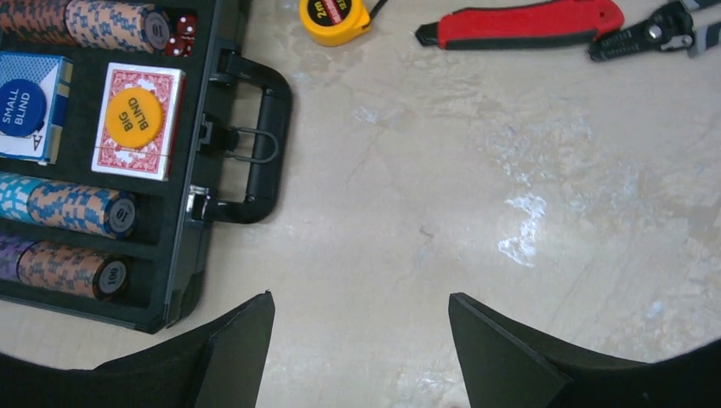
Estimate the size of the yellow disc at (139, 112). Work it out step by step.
Actual span ≈ 4.8 cm
Endpoints: (113, 139), (155, 97)
Span in the image = √((155 - 113)² + (139 - 97)²) = 59 px
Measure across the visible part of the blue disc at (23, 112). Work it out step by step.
Actual span ≈ 4.8 cm
Endpoints: (23, 79), (23, 136)
Span in the image = 136 - 79 = 57 px
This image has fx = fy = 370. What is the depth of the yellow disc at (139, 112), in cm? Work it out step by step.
Distance = focal length × actual span / span in the image = 370 × 4.8 / 59 = 30.1 cm
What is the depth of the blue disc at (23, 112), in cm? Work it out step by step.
Distance = focal length × actual span / span in the image = 370 × 4.8 / 57 = 31.2 cm
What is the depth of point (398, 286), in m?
0.319
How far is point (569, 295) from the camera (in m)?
0.300
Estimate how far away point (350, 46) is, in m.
0.337
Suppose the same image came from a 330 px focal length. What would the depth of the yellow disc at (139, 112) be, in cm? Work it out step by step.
Distance = focal length × actual span / span in the image = 330 × 4.8 / 59 = 26.8 cm
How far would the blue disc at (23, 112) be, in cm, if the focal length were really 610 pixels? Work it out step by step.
Distance = focal length × actual span / span in the image = 610 × 4.8 / 57 = 51.4 cm
